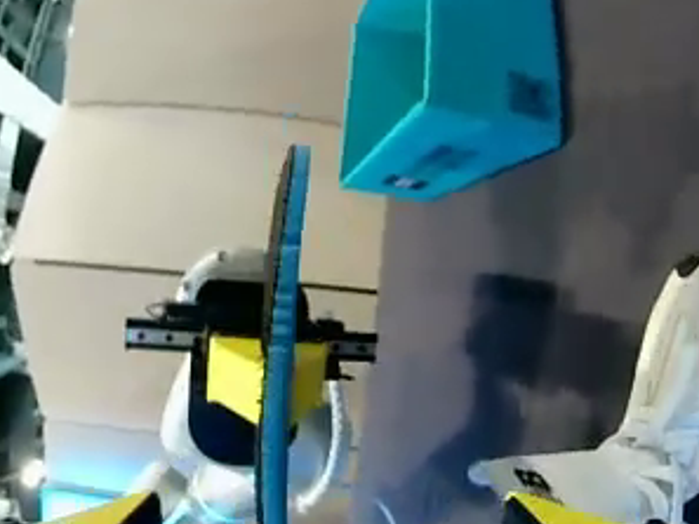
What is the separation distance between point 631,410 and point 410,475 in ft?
1.713

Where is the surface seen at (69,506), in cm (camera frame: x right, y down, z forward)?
(-115.9, 97.9, 161.8)

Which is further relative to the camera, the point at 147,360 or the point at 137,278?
the point at 147,360

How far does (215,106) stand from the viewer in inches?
74.01

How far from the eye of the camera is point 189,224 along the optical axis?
169.5 centimetres

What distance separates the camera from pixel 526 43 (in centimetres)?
42.2

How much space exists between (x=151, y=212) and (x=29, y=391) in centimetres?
672.2

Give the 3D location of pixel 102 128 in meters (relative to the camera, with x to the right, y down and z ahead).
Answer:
(-0.951, -0.548, 1.718)

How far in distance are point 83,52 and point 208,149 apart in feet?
2.257

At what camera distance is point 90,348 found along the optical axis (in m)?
1.676

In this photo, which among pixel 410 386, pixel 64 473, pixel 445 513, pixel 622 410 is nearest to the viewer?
pixel 622 410

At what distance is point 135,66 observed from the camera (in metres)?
1.738

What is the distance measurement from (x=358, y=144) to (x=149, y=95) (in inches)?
55.36

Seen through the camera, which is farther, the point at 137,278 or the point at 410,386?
the point at 137,278

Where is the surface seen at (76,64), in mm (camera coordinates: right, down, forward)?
(-1080, -831, 1672)

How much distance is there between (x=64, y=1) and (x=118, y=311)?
5.954 meters

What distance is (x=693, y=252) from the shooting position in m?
0.268

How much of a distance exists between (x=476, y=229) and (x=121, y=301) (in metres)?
1.424

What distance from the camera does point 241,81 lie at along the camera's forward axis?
1857mm

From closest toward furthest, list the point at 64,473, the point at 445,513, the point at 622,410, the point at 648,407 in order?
the point at 648,407
the point at 622,410
the point at 445,513
the point at 64,473

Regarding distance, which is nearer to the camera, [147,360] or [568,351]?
[568,351]

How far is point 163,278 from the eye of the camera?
1621 mm

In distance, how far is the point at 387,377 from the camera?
0.864 meters
